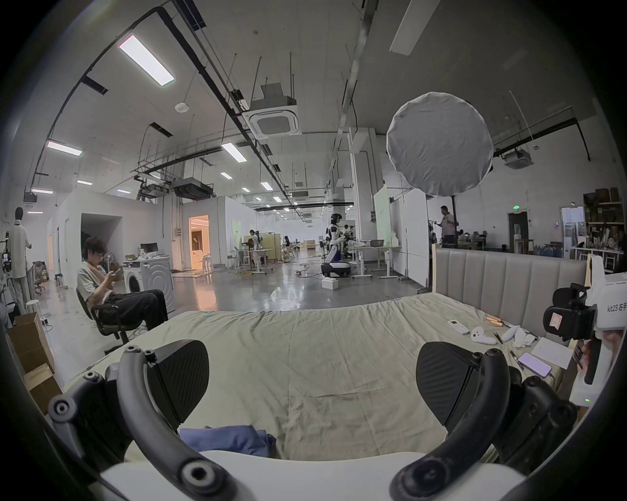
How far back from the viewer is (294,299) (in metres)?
3.060

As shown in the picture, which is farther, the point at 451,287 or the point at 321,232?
the point at 321,232

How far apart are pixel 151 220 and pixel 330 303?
7595 mm

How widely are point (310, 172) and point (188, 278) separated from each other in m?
6.577

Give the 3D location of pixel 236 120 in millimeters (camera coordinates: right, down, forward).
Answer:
(-1650, -2782, 3103)

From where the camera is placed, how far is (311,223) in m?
7.555

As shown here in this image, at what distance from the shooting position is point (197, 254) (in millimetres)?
6693

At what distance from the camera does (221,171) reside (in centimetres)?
697.4

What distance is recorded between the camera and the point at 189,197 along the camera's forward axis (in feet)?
20.358

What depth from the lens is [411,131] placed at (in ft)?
3.387

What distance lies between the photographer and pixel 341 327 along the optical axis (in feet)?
3.001

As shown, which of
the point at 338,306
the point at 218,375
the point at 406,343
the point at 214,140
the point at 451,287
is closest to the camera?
the point at 218,375

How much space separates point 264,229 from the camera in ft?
24.878

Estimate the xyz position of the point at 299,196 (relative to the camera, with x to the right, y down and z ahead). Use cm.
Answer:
(-61.1, -234.6, 775.8)

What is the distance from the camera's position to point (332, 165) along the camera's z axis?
7.194 meters

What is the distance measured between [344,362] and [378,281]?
3.382 m

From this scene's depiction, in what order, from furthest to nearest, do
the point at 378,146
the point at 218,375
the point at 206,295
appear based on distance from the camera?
the point at 378,146
the point at 206,295
the point at 218,375

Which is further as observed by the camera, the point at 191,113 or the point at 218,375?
the point at 191,113

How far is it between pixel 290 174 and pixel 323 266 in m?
5.528

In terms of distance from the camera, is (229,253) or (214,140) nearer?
(214,140)

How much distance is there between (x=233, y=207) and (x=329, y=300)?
20.508 ft

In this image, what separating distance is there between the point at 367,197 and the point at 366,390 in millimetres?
6310

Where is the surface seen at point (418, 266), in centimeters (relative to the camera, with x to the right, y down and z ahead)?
(191.2, 27.4, 305.8)
